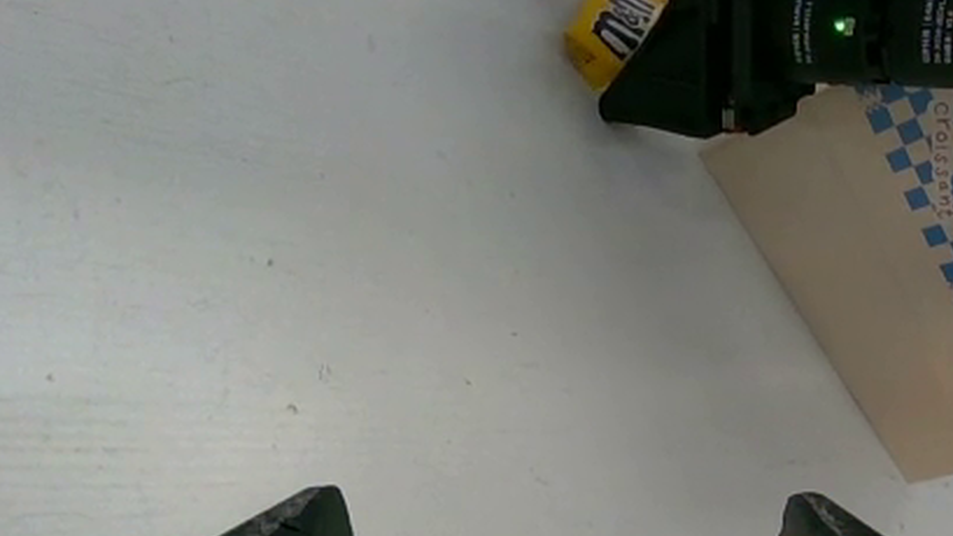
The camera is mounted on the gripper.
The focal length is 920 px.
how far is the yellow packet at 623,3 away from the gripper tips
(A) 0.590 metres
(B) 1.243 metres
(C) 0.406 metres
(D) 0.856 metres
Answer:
(C)
